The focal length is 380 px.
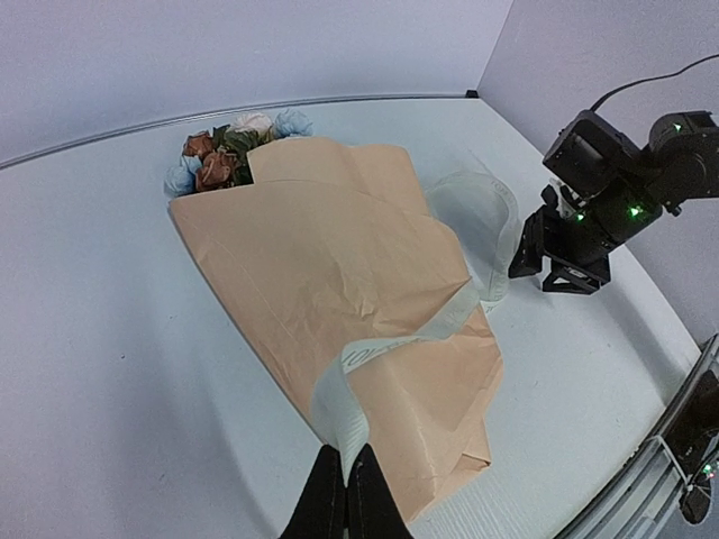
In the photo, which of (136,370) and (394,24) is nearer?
(136,370)

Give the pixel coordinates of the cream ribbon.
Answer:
(388, 343)

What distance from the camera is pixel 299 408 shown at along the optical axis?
30.6cm

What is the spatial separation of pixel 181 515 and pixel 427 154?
0.582 metres

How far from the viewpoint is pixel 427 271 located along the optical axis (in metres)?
0.364

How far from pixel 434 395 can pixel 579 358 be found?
0.240m

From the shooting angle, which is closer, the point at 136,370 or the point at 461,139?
the point at 136,370

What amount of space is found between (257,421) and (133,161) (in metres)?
0.397

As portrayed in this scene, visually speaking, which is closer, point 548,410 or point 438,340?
point 438,340

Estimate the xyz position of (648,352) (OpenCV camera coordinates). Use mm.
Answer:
(435, 130, 429)

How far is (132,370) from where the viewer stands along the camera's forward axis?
0.304 metres

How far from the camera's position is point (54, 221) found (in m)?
0.382

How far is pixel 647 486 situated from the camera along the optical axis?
29.2cm

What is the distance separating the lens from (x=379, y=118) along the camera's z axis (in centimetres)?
64.1

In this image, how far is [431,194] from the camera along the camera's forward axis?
1.735ft

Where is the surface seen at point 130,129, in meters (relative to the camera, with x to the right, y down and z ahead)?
(-0.359, -0.217, 0.531)

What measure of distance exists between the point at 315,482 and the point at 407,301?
0.885 feet

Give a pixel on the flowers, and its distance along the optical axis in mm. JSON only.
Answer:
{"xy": [231, 152], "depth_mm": 437}

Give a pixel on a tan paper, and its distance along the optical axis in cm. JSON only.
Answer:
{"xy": [315, 257], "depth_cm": 33.4}

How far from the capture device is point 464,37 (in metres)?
0.694
